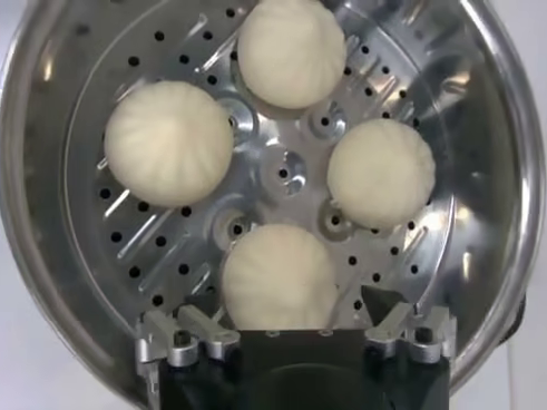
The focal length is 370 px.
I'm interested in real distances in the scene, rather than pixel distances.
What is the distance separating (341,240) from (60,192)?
0.180 meters

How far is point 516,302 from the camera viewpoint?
212 mm

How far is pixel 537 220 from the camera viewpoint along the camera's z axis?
0.713 ft

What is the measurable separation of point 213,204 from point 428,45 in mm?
189

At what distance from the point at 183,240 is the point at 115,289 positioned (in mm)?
50

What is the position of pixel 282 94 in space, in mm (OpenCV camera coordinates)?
(6, -74, 246)

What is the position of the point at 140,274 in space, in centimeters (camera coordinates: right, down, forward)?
(-8.3, 4.4, 23.0)

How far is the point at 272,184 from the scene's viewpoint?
0.837ft

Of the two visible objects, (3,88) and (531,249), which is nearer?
(3,88)

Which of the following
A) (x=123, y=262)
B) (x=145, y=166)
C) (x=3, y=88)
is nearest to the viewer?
(x=3, y=88)

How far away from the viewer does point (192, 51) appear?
25.5 centimetres

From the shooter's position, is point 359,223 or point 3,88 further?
point 359,223

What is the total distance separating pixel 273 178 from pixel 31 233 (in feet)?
0.480

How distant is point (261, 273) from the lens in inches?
9.27

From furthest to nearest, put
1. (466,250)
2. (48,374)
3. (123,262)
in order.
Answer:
(48,374), (466,250), (123,262)

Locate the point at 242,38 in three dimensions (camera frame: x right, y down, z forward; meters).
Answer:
(-0.021, -0.112, 0.249)

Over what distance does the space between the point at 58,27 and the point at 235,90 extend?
111 mm

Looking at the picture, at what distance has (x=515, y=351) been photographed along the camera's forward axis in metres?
0.446

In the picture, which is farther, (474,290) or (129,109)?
(474,290)

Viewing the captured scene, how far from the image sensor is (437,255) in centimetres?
27.0

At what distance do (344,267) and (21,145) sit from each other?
20.5cm

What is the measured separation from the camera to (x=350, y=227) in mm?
262

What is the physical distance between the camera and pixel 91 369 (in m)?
0.160
